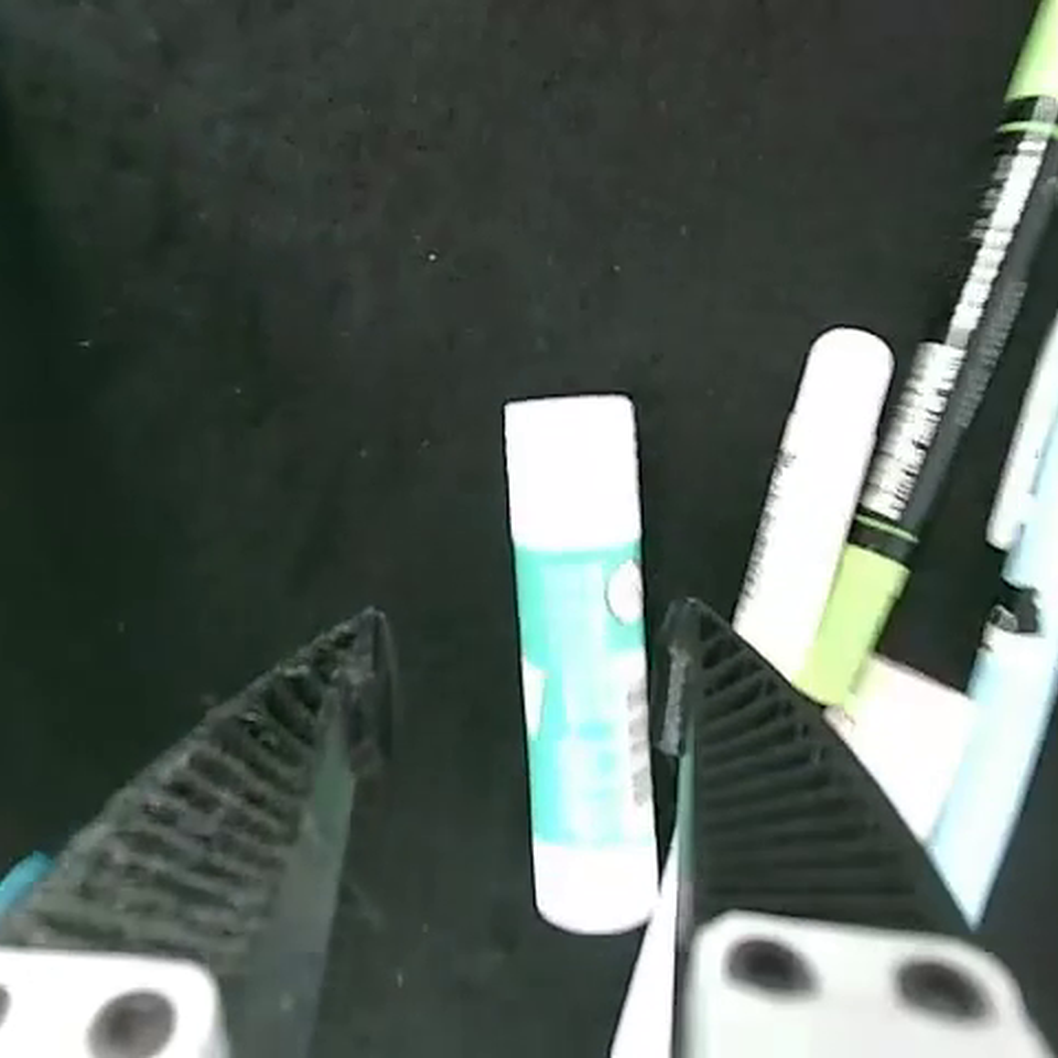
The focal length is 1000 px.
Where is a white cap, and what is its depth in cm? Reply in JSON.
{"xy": [571, 446], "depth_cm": 14.8}
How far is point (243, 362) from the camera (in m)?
0.166
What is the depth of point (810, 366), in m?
0.161
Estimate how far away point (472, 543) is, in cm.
16.8
